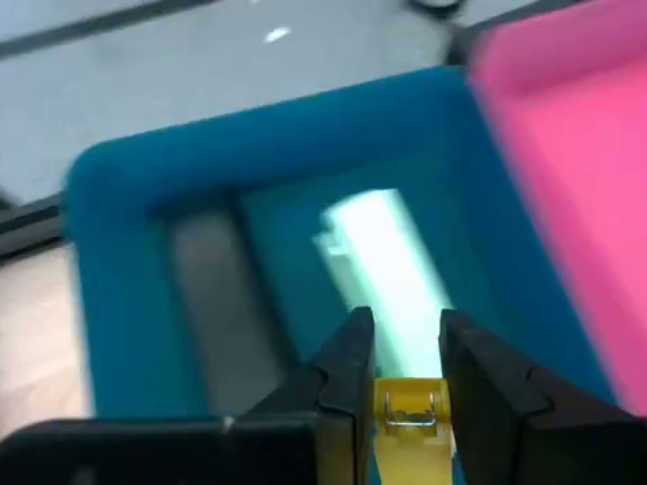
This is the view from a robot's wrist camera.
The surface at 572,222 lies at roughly 24 centimetres from the camera.
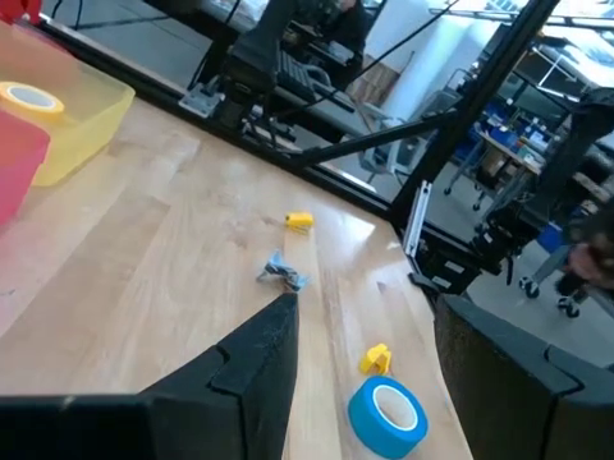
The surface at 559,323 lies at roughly 346 centimetres from the camera.
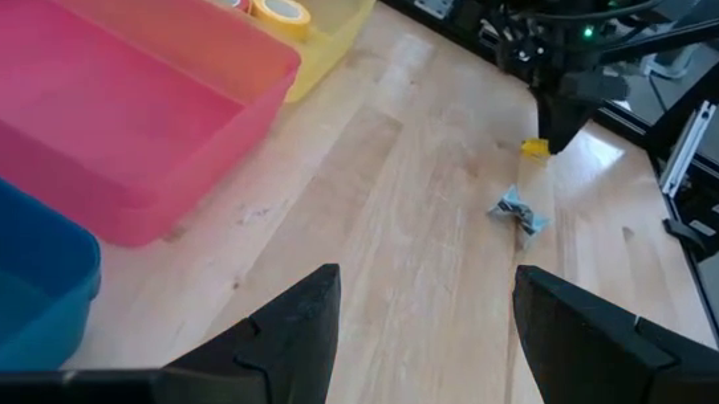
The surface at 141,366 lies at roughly 22 centimetres from the camera.
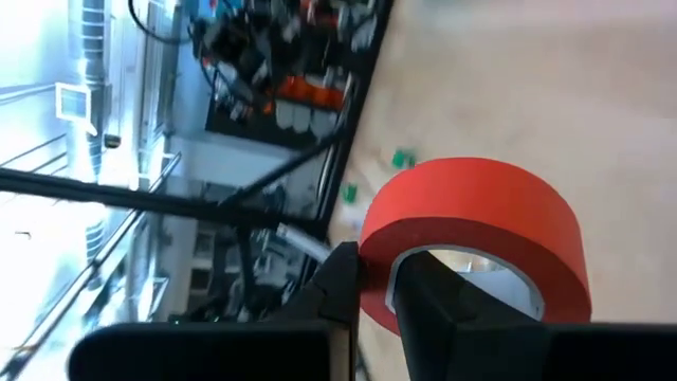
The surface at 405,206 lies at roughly 8 centimetres from the camera.
